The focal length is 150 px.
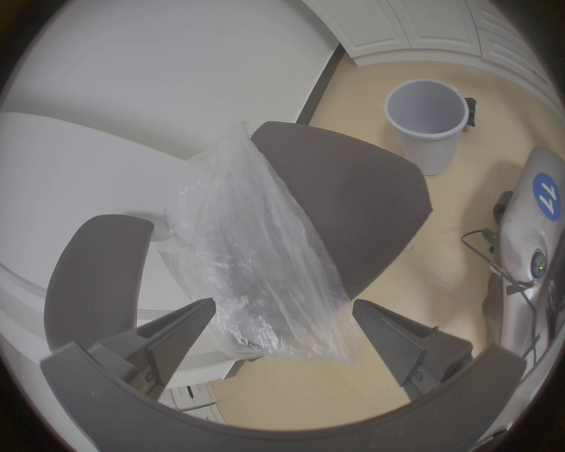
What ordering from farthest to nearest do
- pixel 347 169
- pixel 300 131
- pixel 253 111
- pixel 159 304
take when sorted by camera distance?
1. pixel 253 111
2. pixel 159 304
3. pixel 300 131
4. pixel 347 169

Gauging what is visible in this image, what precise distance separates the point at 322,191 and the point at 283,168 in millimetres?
83

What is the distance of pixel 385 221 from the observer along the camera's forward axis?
0.108 m

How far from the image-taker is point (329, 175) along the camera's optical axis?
156 millimetres

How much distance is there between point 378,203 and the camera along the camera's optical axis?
4.51 inches

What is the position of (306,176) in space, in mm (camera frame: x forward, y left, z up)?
(178, -29, 60)

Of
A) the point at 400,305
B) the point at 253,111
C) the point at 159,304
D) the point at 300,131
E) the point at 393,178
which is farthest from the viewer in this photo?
the point at 253,111

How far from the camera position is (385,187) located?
112 mm

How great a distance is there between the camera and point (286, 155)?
0.216 meters

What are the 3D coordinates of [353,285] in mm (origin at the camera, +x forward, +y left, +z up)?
(117, -61, -50)

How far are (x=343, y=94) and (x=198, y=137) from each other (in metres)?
0.869

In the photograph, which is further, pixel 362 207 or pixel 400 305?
pixel 400 305

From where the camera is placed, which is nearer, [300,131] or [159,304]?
[300,131]

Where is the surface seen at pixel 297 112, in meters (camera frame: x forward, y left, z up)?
(0.801, -0.097, 0.700)

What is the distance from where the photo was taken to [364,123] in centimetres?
59.4

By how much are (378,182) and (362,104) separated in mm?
854

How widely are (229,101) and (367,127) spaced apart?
663 millimetres

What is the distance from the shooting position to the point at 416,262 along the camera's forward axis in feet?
1.235

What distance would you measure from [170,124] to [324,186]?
2.359 ft

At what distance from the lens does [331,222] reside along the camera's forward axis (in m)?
0.142

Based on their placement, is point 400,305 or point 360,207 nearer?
point 360,207

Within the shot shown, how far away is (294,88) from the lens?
713 millimetres

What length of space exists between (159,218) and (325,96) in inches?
45.83
